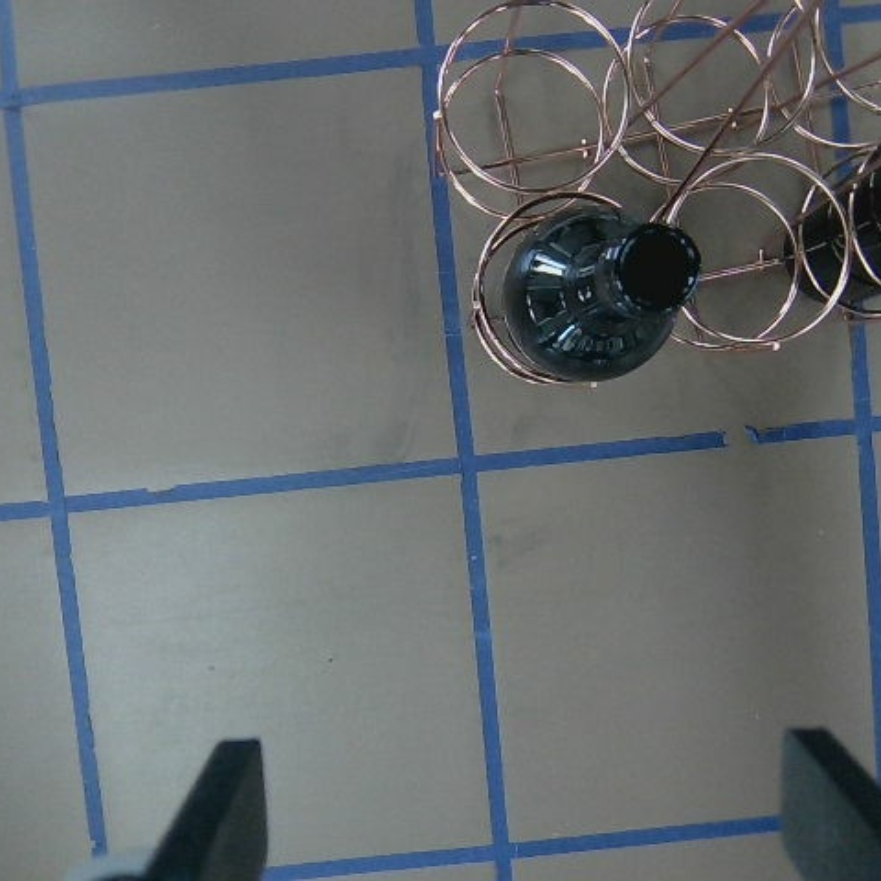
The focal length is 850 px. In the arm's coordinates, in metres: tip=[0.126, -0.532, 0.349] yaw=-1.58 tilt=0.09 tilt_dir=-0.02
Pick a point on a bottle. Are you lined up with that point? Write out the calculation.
Bottle: pixel (599, 283)
Spot straight below the gripper: (476, 538)
Offset right in the image ≈ 0.036 m
Offset up in the image ≈ 0.109 m
Image right, in the arm's axes = (cos(yaw), sin(yaw)) = (cos(-1.58), sin(-1.58)) = (-0.009, -1.000)
Image up, in the arm's axes = (-sin(yaw), cos(yaw)) = (1.000, -0.009)
Move = offset right × image right + offset up × image up = 0.036 × (-0.009, -1.000) + 0.109 × (1.000, -0.009) = (0.109, -0.037) m
New position = tip + move = (0.126, -0.532) + (0.109, -0.037) = (0.235, -0.569) m
Distance to move = √(0.109² + (-0.037)²) = 0.115 m
Lined up (within 0.02 m)? 0.115 ≥ 0.02, so no
